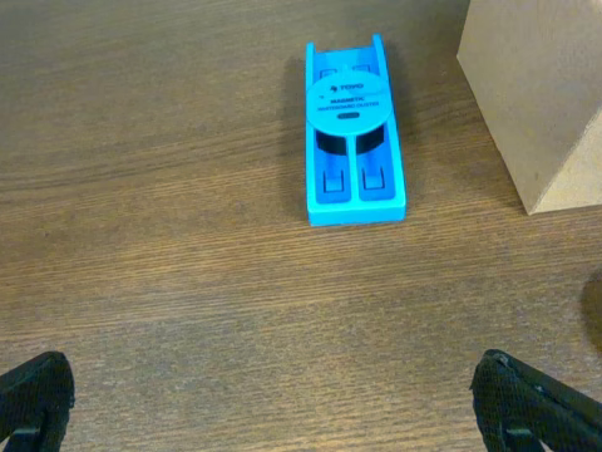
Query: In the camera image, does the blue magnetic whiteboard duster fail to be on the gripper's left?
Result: yes
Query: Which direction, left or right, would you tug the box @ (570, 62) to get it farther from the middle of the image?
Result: right
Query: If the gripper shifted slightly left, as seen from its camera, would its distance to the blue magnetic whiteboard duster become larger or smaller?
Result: larger
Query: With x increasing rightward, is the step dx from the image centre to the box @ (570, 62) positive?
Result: yes
